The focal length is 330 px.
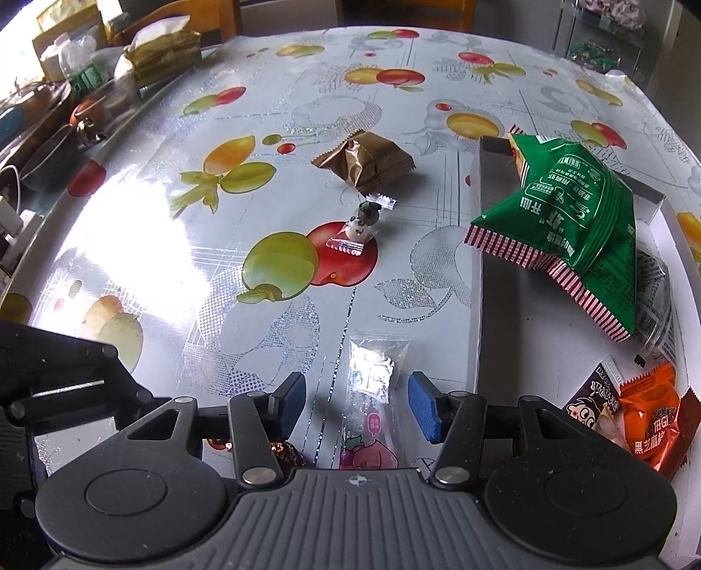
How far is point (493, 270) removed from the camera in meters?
0.195

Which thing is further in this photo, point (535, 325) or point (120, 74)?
point (120, 74)

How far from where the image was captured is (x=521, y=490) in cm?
4.7

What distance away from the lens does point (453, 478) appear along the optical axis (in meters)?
0.053

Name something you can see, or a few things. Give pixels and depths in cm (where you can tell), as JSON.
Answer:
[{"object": "white box", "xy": [485, 272]}, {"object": "green snack bag", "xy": [569, 219], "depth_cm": 13.6}, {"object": "brown wrapped snack", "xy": [368, 162], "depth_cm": 21.5}, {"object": "orange packet", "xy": [648, 416]}, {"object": "clear-wrapped pink sweet", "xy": [372, 394]}, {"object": "fruit-print cloth", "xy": [271, 197], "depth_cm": 24.6}]

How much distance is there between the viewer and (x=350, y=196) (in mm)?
240

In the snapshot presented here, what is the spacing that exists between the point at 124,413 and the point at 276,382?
87 millimetres

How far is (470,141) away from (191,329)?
282mm

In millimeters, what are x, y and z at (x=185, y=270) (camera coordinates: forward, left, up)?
(219, 128, 23)

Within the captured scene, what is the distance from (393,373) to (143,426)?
0.130 meters

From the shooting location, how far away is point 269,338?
19.0 cm

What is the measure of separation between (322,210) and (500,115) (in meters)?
0.232

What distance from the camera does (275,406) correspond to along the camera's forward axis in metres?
0.097

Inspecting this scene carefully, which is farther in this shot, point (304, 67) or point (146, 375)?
point (304, 67)

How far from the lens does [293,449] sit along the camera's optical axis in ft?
0.510

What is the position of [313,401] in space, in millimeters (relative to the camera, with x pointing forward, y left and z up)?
(170, 24, -54)

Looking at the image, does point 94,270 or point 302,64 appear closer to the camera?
point 94,270

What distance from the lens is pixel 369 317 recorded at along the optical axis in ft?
0.628
